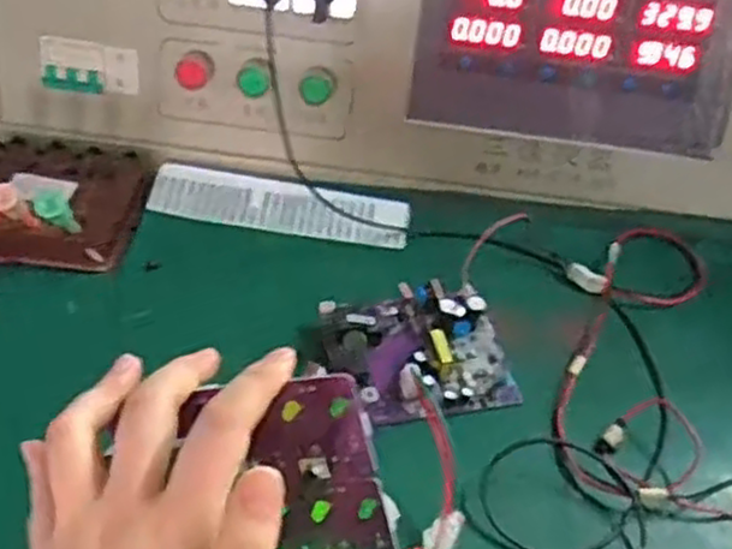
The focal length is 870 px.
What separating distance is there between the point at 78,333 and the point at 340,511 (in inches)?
12.34

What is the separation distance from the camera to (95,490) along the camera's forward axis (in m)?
0.320

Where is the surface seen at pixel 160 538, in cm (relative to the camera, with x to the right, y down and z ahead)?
(-7.2, 9.2, 30.2)

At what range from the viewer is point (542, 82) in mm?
668

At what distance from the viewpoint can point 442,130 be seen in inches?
27.42

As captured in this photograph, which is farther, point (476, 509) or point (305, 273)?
point (305, 273)

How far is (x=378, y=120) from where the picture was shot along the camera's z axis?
0.701 metres

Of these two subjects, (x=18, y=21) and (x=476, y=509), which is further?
(x=18, y=21)

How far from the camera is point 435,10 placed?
2.144 feet

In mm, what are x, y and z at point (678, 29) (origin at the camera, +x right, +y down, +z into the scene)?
(228, -179, 639)

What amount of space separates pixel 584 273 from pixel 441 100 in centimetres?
17.5

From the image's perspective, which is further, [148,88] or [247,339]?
[148,88]

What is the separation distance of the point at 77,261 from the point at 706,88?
1.594 feet

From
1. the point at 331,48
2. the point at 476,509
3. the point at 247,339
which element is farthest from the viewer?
the point at 331,48

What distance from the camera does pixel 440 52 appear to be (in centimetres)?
66.7

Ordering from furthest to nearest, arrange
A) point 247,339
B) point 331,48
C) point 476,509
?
point 331,48
point 247,339
point 476,509

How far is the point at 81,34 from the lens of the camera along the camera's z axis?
68.7 cm

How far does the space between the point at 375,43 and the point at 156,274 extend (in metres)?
0.243

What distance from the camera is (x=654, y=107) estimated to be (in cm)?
66.9

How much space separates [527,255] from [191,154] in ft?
0.953

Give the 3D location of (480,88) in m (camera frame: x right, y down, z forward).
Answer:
(0.088, -0.144, 0.675)

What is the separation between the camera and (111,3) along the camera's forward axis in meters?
0.680

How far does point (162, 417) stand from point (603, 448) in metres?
0.333
